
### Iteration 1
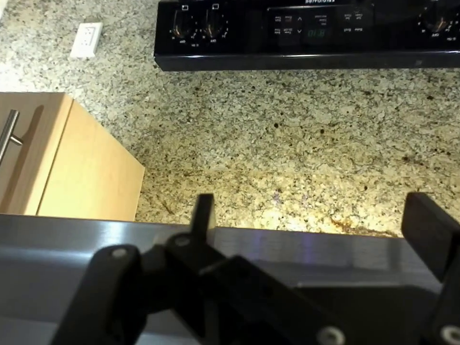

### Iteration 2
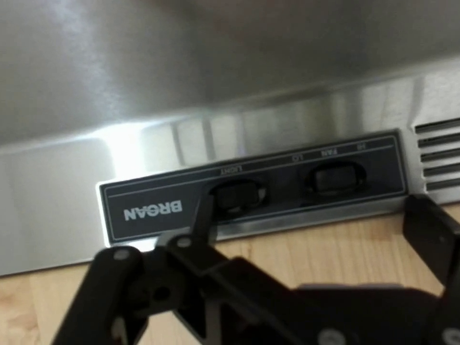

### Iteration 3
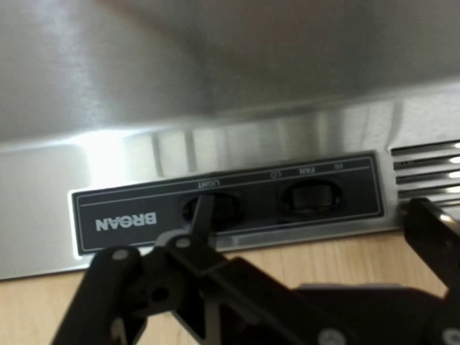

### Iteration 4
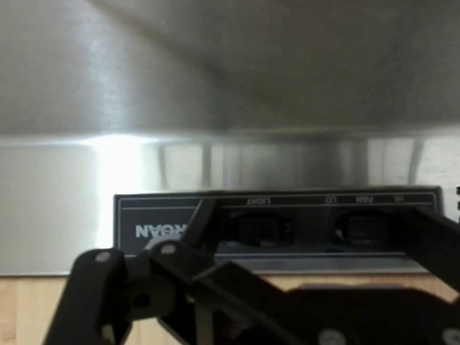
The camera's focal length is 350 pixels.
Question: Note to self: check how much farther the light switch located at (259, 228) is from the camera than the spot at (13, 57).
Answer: by 1.3 inches

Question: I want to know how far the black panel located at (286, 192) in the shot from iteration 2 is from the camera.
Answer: About 6.4 inches from the camera.

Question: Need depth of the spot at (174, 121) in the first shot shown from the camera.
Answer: Depth: 33.3 inches.

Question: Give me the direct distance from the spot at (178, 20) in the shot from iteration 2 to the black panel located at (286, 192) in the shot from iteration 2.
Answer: About 3.4 inches, straight-line.

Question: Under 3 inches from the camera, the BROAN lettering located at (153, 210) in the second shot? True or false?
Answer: False

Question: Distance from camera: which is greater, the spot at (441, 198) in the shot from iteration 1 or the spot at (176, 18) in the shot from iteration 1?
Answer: The spot at (176, 18) in the shot from iteration 1 is the farther one.

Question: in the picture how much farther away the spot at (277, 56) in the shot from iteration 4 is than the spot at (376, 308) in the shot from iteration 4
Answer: It's 1.0 inches deeper.

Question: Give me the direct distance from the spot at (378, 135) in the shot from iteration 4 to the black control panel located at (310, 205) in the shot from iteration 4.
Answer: Roughly 1.7 inches in a straight line.

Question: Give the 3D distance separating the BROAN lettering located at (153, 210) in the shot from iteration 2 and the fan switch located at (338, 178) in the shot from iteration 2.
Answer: That's roughly 3.5 inches.

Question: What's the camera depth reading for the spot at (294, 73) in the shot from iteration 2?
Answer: It's 5.9 inches away.

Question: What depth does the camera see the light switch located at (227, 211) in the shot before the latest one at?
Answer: About 6.4 inches.

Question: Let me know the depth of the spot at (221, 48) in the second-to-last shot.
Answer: Maybe 4.9 inches.

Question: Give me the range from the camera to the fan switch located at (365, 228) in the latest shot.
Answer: About 5.8 inches from the camera.

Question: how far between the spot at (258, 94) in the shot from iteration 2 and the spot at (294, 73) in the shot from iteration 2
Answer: The distance is about 0.8 inches.

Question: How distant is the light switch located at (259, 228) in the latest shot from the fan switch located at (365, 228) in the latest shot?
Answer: 1.8 inches or so.

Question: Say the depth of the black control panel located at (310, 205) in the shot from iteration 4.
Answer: Looks like 6.0 inches.

